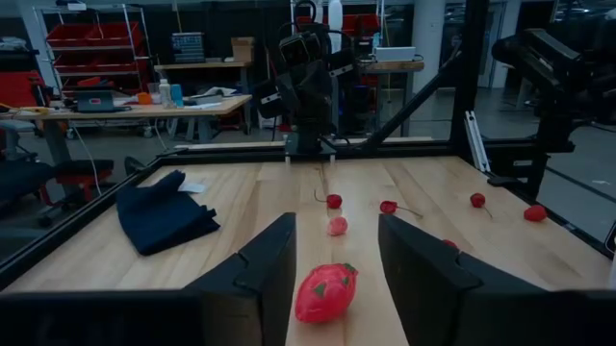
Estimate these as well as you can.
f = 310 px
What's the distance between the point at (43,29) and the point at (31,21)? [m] roughly 0.187 m
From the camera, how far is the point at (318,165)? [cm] The depth is 73.3 cm.
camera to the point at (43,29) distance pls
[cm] Roughly 429.5 cm.
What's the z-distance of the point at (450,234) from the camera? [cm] 43.8 cm from the camera.
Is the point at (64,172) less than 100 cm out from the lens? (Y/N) N.
